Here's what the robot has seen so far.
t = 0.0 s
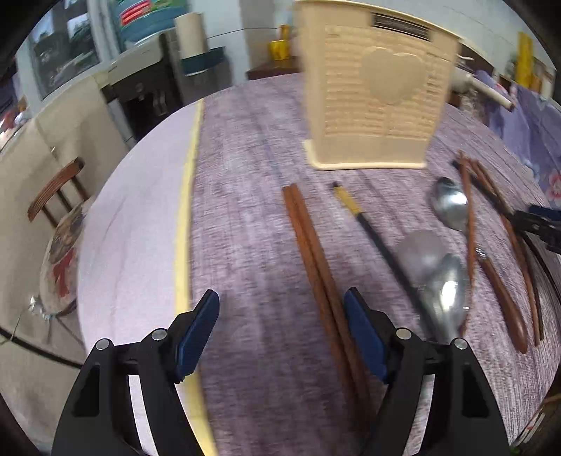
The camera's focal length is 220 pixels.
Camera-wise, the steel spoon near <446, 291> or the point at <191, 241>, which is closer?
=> steel spoon near <446, 291>
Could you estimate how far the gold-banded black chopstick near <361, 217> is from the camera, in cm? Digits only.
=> 15.3
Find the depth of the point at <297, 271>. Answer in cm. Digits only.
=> 13.7
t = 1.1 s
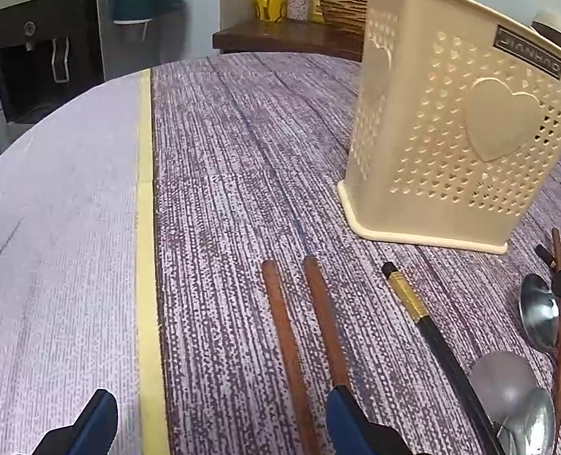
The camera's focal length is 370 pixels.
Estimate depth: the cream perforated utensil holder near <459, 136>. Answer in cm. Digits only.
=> 17.9
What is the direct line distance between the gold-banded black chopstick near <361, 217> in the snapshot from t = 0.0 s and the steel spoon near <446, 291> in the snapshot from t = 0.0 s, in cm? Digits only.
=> 8.2
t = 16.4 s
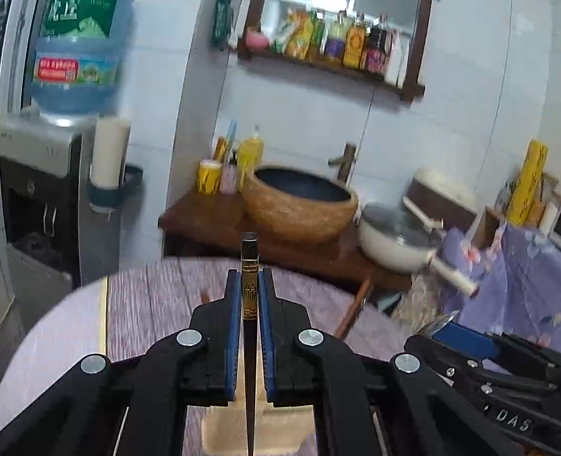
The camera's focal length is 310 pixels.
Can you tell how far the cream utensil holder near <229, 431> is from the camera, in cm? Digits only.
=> 28.6
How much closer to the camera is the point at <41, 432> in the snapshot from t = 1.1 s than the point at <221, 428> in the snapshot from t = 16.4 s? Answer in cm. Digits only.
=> 17.3
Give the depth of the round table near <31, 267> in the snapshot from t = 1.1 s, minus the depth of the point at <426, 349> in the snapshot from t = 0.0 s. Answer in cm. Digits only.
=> 11.3
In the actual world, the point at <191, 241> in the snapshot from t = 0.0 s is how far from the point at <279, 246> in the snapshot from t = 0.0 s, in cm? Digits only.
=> 7.0
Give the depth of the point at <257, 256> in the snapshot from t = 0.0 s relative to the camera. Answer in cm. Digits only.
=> 14.6
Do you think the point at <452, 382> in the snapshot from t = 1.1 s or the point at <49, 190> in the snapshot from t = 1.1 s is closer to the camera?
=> point at <452, 382> in the snapshot from t = 1.1 s
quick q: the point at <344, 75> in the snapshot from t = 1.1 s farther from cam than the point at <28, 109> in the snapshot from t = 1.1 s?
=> no
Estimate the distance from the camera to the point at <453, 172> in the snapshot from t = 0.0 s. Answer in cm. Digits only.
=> 18.4
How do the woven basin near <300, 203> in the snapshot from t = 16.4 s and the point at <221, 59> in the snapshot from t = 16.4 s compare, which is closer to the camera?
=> woven basin near <300, 203> in the snapshot from t = 16.4 s
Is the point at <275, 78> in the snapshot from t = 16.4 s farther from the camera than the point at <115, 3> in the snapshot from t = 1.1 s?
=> yes
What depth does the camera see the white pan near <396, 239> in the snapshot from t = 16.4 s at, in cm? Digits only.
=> 84.2
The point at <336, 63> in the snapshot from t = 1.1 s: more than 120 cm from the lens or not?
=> no
